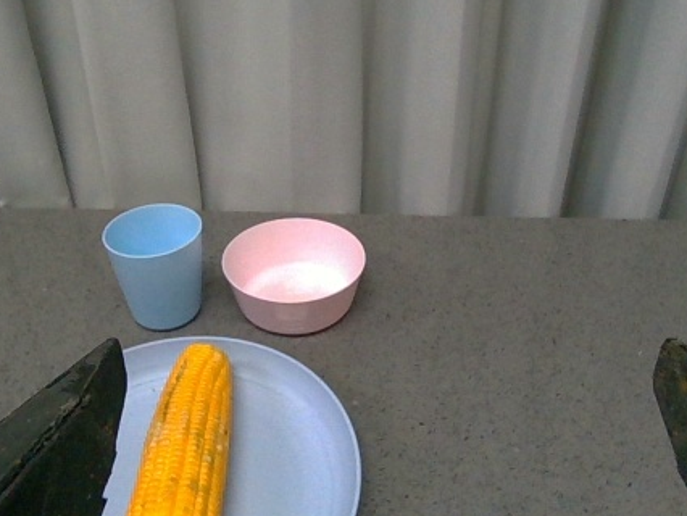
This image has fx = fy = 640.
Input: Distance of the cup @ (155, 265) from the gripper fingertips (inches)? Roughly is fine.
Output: 16 in.
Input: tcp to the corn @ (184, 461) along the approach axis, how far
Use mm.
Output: 161 mm forward.
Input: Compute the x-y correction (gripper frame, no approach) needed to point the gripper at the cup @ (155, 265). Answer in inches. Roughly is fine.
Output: It's 5 in left and 8 in down.
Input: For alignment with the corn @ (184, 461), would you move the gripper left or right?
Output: For the corn @ (184, 461), it's left.
